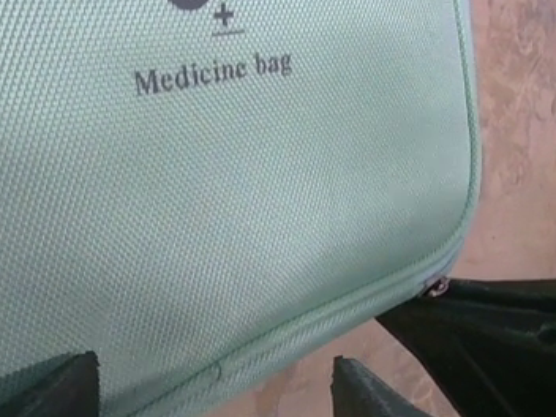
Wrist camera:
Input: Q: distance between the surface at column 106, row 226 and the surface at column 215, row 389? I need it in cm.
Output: I get 5.8 cm.
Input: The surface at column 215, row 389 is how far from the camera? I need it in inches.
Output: 6.7 in or so.
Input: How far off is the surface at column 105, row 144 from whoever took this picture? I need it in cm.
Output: It's roughly 14.3 cm from the lens.
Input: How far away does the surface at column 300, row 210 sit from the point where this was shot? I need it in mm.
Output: That's 190 mm.
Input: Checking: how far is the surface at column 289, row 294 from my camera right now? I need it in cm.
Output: About 18.9 cm from the camera.
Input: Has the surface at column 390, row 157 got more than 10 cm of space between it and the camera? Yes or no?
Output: Yes.
